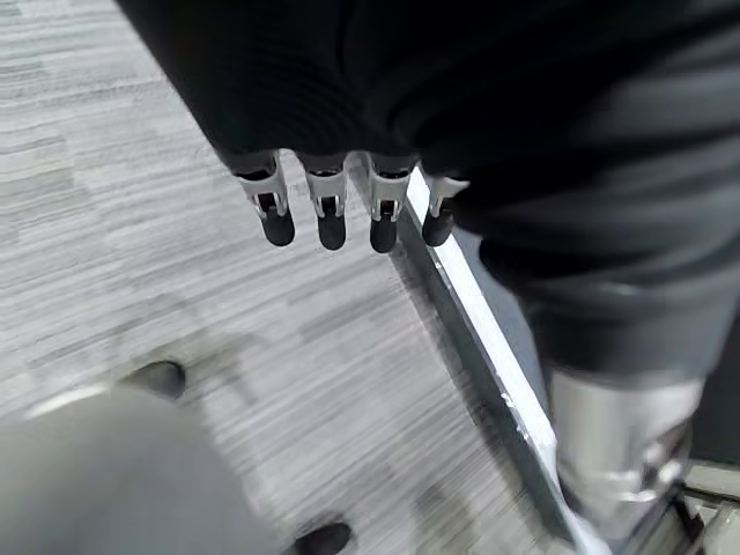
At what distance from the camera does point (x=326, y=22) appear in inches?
Point (x=326, y=22) sits about 2.0 inches away.

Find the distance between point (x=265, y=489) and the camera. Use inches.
About 22.0 inches.

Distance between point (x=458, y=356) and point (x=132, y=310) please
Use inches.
Approximately 22.1 inches.

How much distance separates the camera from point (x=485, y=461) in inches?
27.9 inches or so.

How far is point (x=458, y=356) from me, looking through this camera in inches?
About 27.8 inches.

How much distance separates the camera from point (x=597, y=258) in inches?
Somewhere near 2.8 inches.

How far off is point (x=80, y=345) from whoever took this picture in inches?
19.7 inches.

